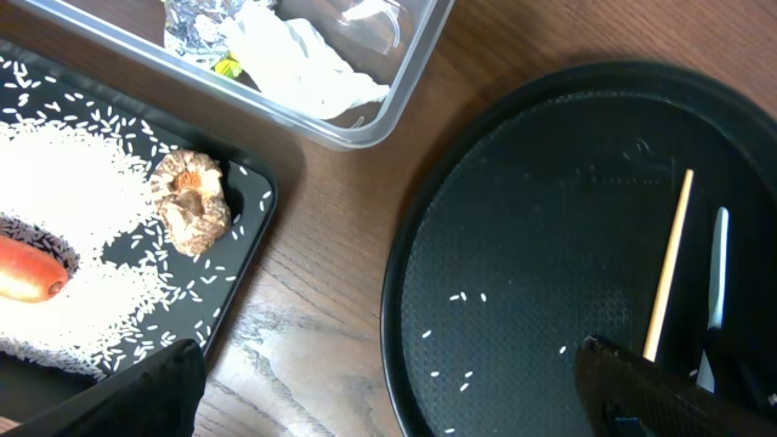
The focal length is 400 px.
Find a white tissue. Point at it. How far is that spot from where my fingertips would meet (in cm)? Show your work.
Where the fingertips would meet: at (388, 358), depth ≈ 9.5 cm
White tissue: at (304, 77), depth ≈ 24.4 cm
Forward = object depth - fingertip depth = 24.4 - 9.5 = 14.9 cm
Right of the fingertips ≈ -5.4 cm
Down from the fingertips ≈ -12.2 cm
Distance = sqrt(forward^2 + right^2 + down^2) = sqrt(14.9^2 + (-5.4)^2 + (-12.2)^2) = 20.0 cm
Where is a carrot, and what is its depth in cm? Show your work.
Location: (33, 277)
Edge pixels: (33, 248), (33, 301)
Apparent span = 301 - 248 = 53 px
Actual span ≈ 3.1 cm
Distance = focal length * actual span / apparent span = 400 * 3.1 / 53 = 23.4 cm
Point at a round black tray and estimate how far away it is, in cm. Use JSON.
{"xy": [538, 223], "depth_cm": 28.6}
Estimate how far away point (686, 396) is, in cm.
6.4
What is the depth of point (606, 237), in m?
0.29
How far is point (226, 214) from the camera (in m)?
0.25
